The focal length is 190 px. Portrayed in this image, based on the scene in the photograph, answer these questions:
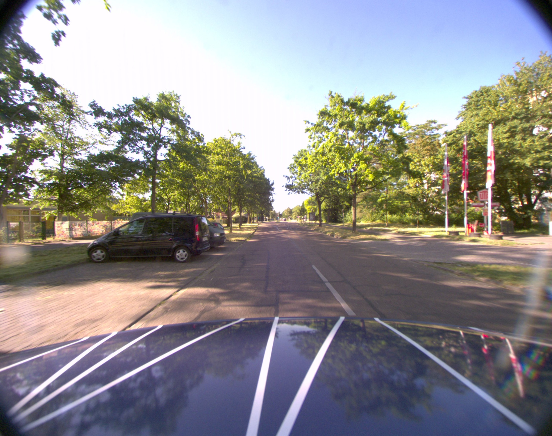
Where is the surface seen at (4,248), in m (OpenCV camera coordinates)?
(-15.50, 1.63, 11.02)

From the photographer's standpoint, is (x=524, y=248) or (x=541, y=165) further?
(x=541, y=165)

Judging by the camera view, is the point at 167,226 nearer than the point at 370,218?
Yes

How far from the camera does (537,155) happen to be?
505 inches

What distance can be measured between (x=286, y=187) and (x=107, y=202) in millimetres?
23603

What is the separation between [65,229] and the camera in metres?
15.9

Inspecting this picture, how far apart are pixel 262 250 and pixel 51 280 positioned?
24.3ft

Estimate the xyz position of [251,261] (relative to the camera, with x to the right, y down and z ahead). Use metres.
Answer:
(-1.05, 1.68, 7.91)

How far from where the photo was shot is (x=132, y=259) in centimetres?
694

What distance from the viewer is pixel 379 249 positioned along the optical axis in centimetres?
1194

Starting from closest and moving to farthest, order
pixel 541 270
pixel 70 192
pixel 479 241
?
pixel 541 270
pixel 479 241
pixel 70 192

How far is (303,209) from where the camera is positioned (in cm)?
5884

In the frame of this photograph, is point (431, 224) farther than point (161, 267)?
Yes

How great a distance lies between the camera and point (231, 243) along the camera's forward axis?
13.9 metres

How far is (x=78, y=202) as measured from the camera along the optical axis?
664 inches

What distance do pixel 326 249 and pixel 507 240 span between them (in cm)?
1265

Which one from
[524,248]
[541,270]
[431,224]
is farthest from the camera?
[431,224]

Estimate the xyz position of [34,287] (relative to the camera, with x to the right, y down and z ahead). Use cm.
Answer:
(-619, 171, 495)

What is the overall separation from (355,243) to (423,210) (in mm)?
24685

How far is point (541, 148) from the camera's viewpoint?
41.7 ft

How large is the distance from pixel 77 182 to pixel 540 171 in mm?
37294

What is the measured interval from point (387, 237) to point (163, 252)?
17.5 metres

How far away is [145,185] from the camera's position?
70.5 feet
